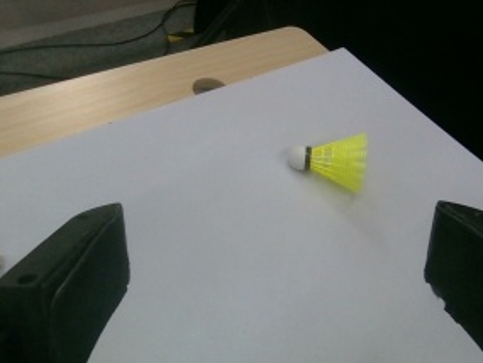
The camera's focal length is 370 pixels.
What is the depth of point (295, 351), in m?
0.301
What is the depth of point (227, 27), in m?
1.557
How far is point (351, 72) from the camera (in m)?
0.556
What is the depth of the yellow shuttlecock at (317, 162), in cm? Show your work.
Actual size ≈ 8.3 cm
Endpoints: (287, 162), (365, 162)
Apparent size = 365 − 287 = 78 px
Distance from the camera = focal length × actual size / apparent size = 370 × 8.3 / 78 = 39.4 cm
